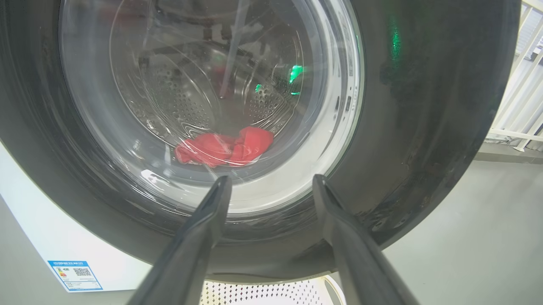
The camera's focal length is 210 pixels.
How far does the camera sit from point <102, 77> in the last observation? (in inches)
10.0
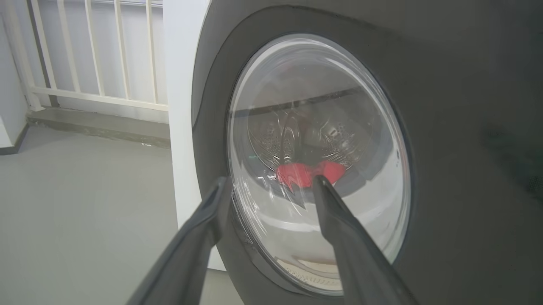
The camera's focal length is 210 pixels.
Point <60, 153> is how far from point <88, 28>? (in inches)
27.6
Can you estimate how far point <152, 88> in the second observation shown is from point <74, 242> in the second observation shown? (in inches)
35.3
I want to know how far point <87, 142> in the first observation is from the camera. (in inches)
10.5
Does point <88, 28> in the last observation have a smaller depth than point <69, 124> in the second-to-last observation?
nope
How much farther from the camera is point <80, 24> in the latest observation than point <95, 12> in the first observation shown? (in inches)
33.6
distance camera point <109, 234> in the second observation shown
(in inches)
27.9
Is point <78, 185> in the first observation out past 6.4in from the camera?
yep
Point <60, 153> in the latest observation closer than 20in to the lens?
nope
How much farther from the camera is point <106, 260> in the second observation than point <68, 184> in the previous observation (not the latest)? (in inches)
14.4
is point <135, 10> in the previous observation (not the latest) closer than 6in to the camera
nope
